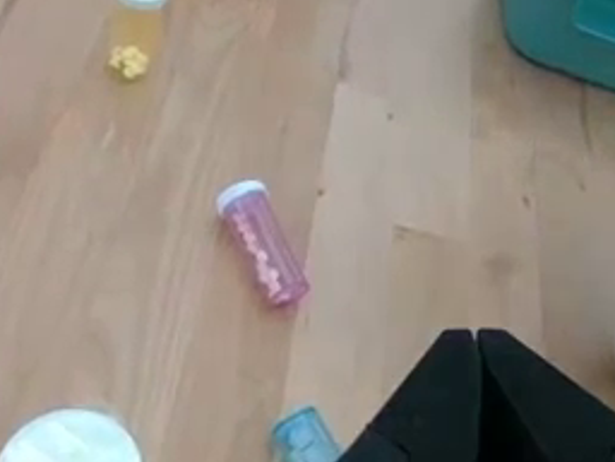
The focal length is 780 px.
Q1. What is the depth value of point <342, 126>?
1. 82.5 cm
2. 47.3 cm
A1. 2

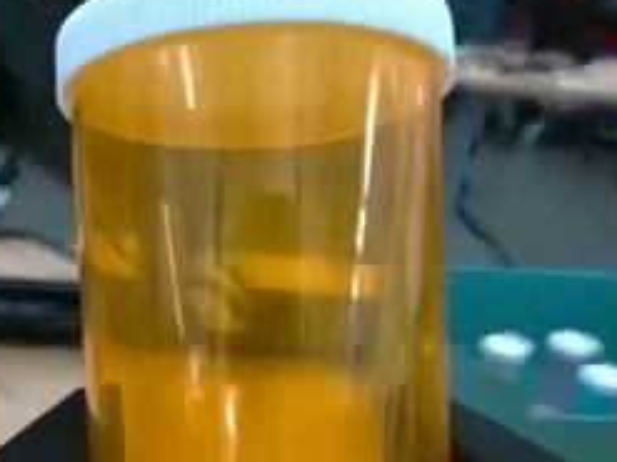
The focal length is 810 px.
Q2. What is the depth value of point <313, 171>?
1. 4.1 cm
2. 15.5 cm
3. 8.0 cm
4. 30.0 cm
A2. 3

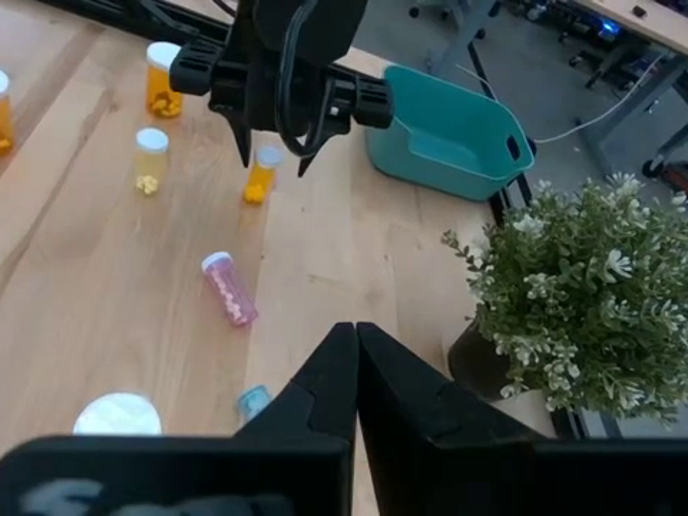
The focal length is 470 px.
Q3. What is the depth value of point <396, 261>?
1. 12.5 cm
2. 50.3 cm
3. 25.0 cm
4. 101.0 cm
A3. 2

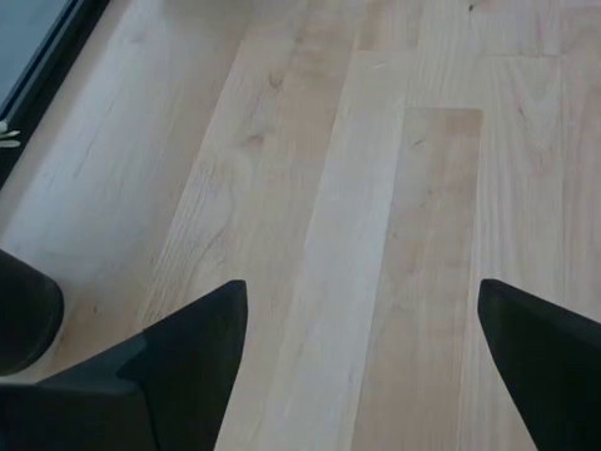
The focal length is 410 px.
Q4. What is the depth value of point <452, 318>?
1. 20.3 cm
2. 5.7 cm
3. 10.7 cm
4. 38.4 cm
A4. 1

